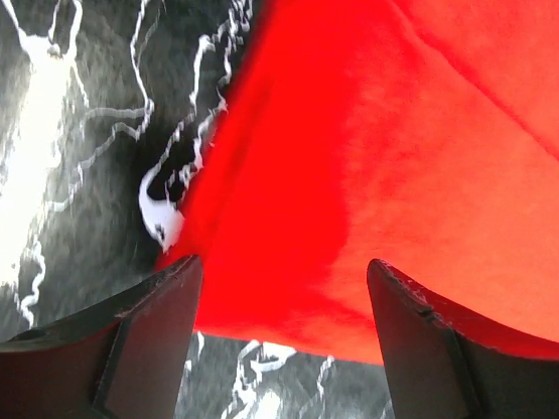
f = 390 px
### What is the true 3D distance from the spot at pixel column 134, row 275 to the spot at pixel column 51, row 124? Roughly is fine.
I get 6cm.

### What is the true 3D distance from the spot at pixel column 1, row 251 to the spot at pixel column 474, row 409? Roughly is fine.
Around 15cm, point to point.

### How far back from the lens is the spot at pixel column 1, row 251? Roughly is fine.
The spot at pixel column 1, row 251 sits about 14cm away.

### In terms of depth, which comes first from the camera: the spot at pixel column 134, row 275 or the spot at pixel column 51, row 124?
The spot at pixel column 51, row 124 is closer.

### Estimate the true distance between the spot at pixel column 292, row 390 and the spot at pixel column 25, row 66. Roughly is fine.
It comes to 17cm.

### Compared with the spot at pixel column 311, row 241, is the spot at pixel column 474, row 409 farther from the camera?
No

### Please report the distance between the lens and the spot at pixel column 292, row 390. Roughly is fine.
The spot at pixel column 292, row 390 sits about 19cm away.

